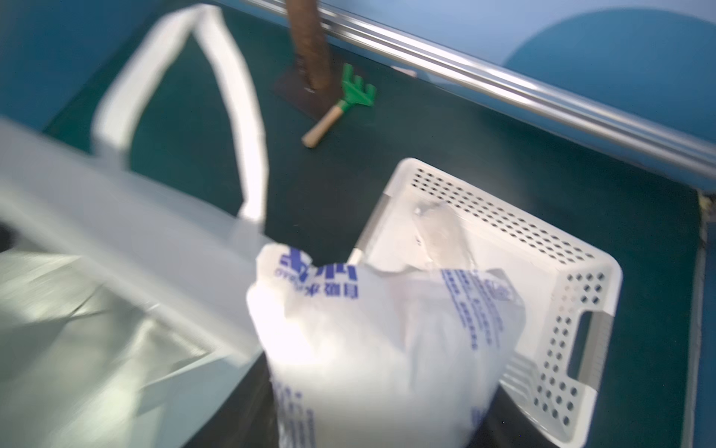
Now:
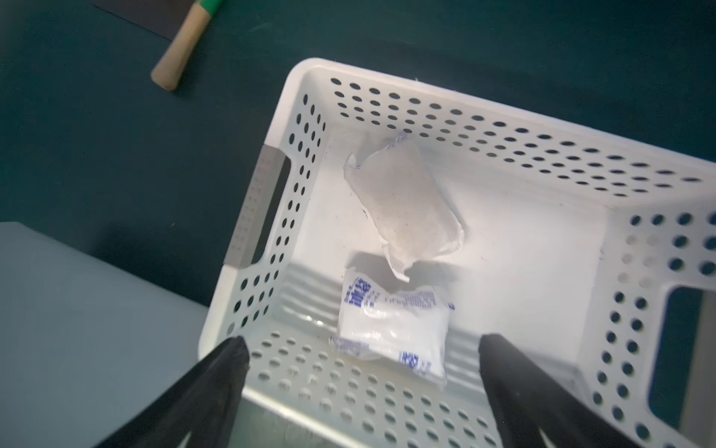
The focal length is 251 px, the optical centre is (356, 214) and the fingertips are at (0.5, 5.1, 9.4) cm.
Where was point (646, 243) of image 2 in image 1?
[573, 289]
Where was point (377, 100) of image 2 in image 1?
[438, 183]
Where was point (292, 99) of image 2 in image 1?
[399, 174]
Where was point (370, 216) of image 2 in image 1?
[423, 244]
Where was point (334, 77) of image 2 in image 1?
[420, 168]
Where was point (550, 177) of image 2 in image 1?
[525, 245]
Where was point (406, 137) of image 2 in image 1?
[446, 205]
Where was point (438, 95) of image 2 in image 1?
[471, 188]
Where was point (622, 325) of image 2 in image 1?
[558, 334]
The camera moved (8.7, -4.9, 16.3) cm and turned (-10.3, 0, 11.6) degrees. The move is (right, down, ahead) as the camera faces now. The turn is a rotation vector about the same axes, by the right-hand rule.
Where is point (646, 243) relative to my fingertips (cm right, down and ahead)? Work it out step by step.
In image 1: (573, 289)
Lens distortion: small
Without the rotation = (573, 289) rotated by (10.3, 0, -11.6) degrees = (574, 199)
Disparity in x = 574 - 646 = -72 px
Pixels from centre = 574 - 356 = 218 px
Depth = (focal length × move right - pixels from centre × move ahead) / disparity = (251 × 8.7 - 218 × 16.3) / (-72) = (2183.7 - 3553.4) / (-72) = -1369.7 / (-72) = 19.0 cm
Right of the camera = (x - centre x) × depth / focal length = (646 - 356) × 19.0 / 251 = 22.0 cm
Down from the camera = (y - centre y) × depth / focal length = (243 - 214) × 19.0 / 251 = 2.2 cm
Offset = (right, down, depth) - fingertips = (22.0, 2.2, 19.0) - (0.5, 5.1, 9.4) = (21.5, -2.9, 9.6) cm
Is that point where the fingertips would close? no
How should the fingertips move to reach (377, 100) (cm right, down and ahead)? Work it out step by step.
In image 1: (438, 183)
Lens distortion: small
Without the rotation = (438, 183) rotated by (10.3, 0, -11.6) degrees = (429, 119)
Disparity in x = 429 - 377 = 52 px
Pixels from centre = 429 - 356 = 73 px
Depth = (focal length × move right - pixels from centre × move ahead) / disparity = (251 × 8.7 - 73 × 16.3) / 52 = (2183.7 - 1189.9) / 52 = 993.8 / 52 = 19.1 cm
Right of the camera ≈ 1.6 cm
Down from the camera ≈ -8.0 cm
Offset = (right, down, depth) - fingertips = (1.6, -8.0, 19.1) - (0.5, 5.1, 9.4) = (1.1, -13.1, 9.7) cm
Is that point where the fingertips would close? no
